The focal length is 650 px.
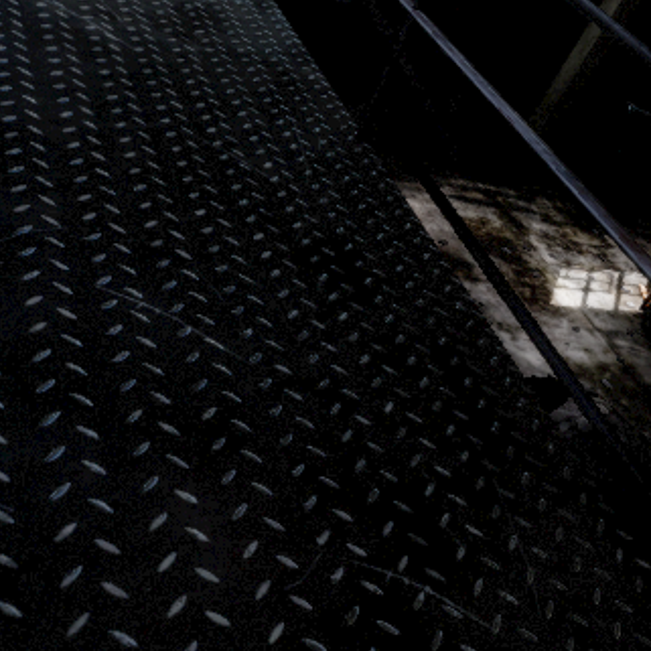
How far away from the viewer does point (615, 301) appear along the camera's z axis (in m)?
12.1

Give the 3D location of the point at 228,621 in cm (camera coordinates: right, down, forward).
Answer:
(-13, 40, 84)

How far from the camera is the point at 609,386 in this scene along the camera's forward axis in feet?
31.9

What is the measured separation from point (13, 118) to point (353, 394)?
0.98 m

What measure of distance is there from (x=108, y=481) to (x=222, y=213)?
800 millimetres

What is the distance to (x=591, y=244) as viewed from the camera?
44.8ft

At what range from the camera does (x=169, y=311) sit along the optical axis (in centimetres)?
126

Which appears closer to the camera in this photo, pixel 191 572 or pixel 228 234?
pixel 191 572

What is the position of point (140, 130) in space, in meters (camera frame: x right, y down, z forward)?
(-0.46, -0.47, 1.71)

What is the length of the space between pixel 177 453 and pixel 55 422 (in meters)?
0.18

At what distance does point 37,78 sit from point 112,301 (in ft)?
2.61

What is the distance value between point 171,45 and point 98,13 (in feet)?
0.73

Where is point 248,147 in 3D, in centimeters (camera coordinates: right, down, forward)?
(-21, -48, 187)

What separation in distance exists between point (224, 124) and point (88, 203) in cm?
62

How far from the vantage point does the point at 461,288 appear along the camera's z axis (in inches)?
68.8

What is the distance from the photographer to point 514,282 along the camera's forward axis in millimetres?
11050

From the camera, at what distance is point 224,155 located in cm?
178

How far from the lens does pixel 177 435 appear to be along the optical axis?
3.43 ft

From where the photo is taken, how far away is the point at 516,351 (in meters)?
9.48
